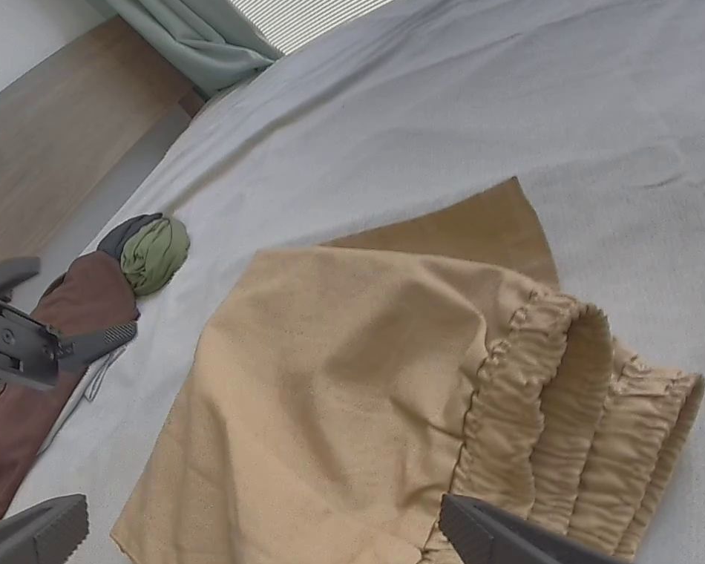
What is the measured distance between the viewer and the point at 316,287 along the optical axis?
23.6 centimetres

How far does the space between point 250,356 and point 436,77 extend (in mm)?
376

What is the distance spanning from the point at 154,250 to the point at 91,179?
70.5cm

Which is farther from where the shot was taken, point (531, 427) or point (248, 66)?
point (248, 66)

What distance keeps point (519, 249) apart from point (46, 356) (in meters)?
0.31

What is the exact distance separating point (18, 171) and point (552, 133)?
1.10 meters

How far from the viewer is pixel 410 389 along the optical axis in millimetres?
178

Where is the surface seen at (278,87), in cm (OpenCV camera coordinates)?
(-15.6, -45.6, 83.8)

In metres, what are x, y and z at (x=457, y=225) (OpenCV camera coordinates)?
(0.062, -0.033, 0.228)

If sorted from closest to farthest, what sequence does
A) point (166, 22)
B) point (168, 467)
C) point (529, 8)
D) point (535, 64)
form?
point (168, 467), point (535, 64), point (529, 8), point (166, 22)

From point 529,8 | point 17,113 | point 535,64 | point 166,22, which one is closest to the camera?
point 535,64

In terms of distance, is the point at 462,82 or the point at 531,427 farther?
the point at 462,82

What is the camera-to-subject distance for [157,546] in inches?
5.84

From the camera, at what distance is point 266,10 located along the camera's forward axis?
3.549 ft

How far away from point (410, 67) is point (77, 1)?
126.8 cm

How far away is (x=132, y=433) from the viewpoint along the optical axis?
0.28 meters

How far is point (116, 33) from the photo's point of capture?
3.326 feet

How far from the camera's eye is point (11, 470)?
1.011 ft

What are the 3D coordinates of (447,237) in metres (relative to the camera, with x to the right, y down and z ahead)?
(0.057, -0.026, 0.230)

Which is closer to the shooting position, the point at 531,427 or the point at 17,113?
the point at 531,427

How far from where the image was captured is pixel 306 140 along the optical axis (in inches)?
19.22

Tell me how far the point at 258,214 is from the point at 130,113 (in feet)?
3.19

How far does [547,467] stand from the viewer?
0.415ft
